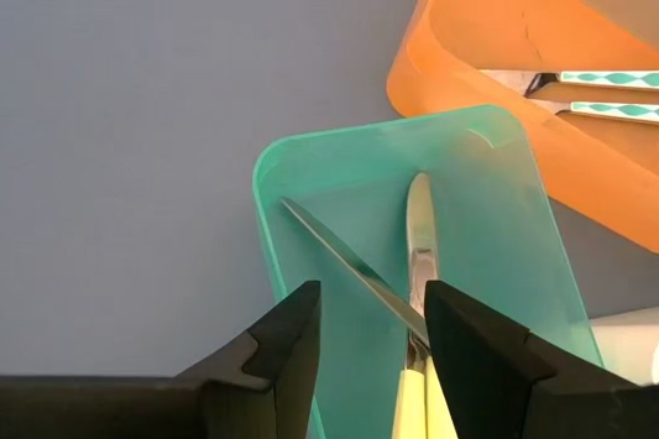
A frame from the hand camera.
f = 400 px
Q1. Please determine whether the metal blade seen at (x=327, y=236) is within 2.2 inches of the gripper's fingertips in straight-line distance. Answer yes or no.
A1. No.

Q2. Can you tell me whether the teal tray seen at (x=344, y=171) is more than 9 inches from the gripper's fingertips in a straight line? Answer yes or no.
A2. No.

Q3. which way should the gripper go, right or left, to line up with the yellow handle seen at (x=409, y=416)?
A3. right

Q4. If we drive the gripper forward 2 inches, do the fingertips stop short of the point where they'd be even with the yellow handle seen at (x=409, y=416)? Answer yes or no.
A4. No.

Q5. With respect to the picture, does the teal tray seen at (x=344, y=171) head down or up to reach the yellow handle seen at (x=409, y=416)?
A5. down

